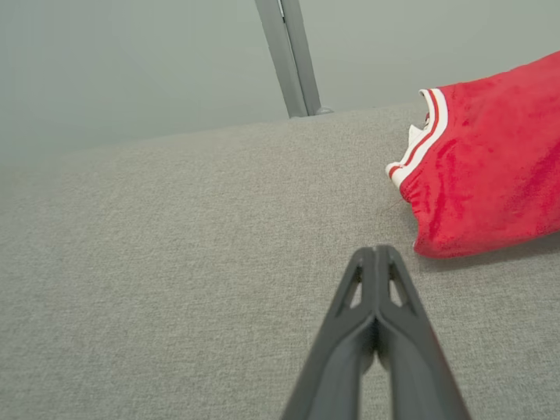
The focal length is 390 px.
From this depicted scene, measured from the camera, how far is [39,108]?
0.853m

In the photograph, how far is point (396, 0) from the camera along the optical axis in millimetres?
643

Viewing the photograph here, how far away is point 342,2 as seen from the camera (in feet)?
2.174

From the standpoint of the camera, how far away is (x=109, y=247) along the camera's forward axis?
0.318m

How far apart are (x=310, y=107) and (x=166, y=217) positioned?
1.692ft

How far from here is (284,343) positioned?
0.207 m

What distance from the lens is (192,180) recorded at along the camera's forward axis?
0.371 metres

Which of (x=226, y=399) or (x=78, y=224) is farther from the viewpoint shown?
(x=78, y=224)

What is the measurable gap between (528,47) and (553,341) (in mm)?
682

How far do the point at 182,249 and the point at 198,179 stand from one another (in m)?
0.098

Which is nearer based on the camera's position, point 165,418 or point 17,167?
point 165,418

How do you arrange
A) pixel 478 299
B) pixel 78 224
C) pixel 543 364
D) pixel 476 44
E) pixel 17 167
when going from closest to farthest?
pixel 543 364 → pixel 478 299 → pixel 78 224 → pixel 17 167 → pixel 476 44

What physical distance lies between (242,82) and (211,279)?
1.894 ft

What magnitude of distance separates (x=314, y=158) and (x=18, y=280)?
24.4 cm

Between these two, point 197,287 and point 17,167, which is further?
point 17,167

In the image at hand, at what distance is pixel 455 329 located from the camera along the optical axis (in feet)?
0.599

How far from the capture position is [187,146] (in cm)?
45.4

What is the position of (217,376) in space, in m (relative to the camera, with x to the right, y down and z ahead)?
(-0.032, 0.086, 0.205)

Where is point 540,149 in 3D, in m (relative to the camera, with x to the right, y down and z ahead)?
(0.145, -0.035, 0.195)

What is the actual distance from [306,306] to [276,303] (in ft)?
0.060

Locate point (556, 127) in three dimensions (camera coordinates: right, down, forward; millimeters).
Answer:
(156, -48, 197)

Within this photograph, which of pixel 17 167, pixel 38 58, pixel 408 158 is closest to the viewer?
pixel 408 158

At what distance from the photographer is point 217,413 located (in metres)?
0.191
